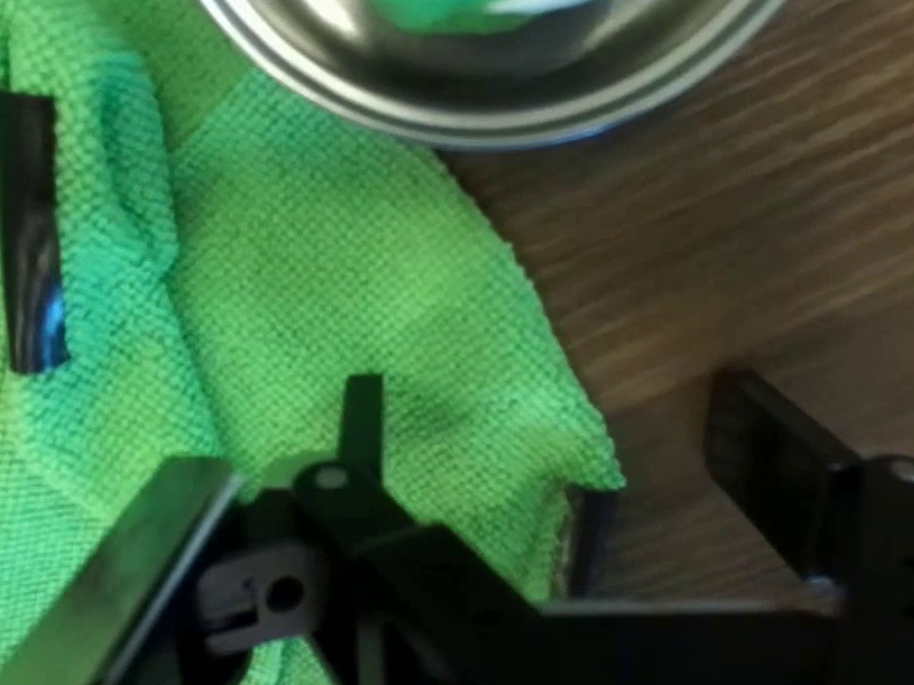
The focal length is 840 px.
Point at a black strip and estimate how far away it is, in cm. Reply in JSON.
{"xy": [23, 114], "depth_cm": 12.8}
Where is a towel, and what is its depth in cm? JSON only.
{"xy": [283, 258], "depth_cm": 15.7}
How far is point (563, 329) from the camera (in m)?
0.17
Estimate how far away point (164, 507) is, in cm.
11.0
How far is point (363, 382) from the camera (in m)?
0.15
